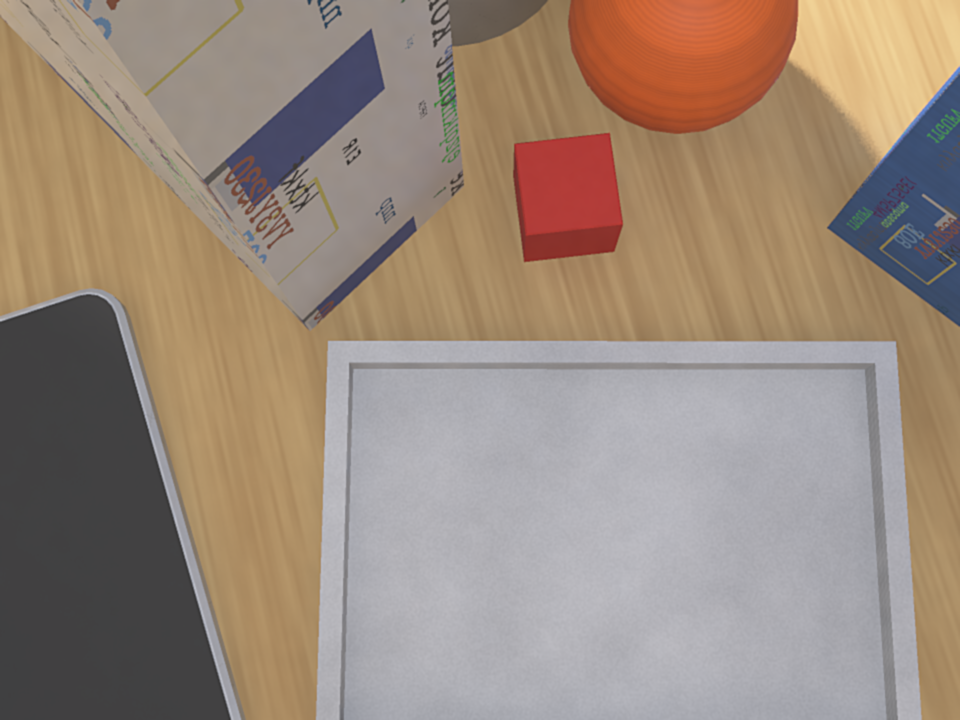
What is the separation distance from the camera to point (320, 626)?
0.986 ft

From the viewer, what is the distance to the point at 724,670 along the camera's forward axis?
30.5 cm

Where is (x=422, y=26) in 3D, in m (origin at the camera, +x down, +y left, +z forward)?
(-0.066, 0.011, 0.232)

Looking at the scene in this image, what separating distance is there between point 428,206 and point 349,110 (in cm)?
8.9

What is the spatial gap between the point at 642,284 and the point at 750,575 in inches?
3.31

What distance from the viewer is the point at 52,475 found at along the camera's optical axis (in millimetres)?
313

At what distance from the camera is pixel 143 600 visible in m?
0.306

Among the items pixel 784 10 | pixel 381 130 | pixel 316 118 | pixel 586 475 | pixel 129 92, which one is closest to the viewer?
pixel 129 92

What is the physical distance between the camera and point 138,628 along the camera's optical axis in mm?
305

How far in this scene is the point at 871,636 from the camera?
0.306 m

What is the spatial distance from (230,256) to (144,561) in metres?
0.087

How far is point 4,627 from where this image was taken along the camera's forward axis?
0.306 m

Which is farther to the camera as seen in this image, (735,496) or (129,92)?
(735,496)

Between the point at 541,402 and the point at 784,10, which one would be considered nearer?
the point at 784,10

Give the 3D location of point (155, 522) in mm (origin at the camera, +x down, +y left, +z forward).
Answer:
(43, 85, 310)

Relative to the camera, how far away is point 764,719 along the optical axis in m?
0.303

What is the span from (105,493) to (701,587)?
159 mm
